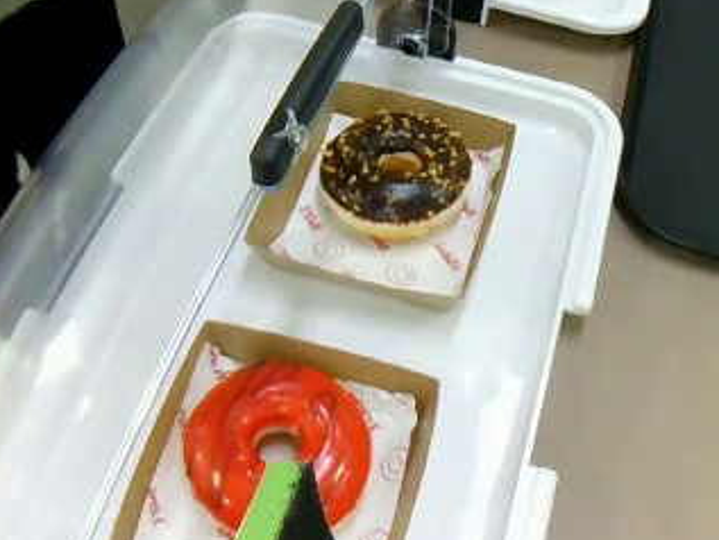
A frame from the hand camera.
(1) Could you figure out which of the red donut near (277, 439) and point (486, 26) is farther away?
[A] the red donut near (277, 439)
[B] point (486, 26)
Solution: B
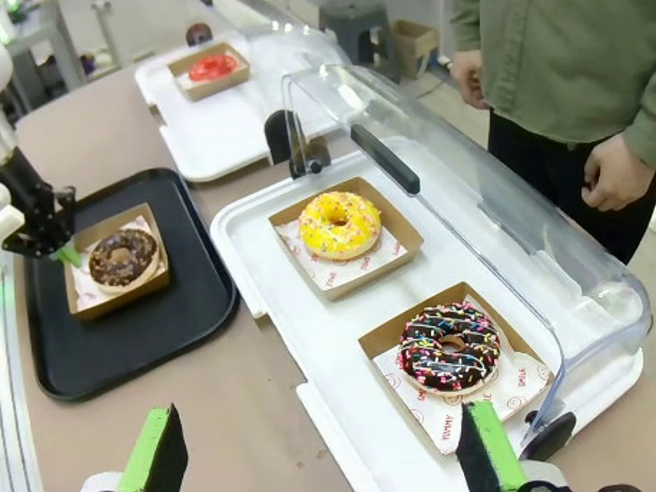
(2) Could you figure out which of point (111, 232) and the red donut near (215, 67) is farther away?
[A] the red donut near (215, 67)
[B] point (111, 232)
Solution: A
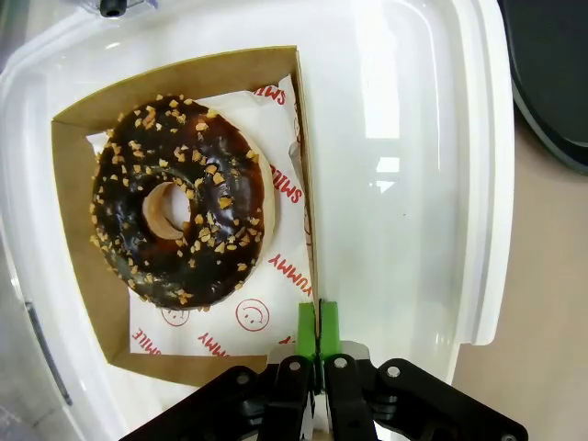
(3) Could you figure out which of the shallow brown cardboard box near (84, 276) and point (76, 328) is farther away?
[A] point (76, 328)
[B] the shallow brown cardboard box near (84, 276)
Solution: A
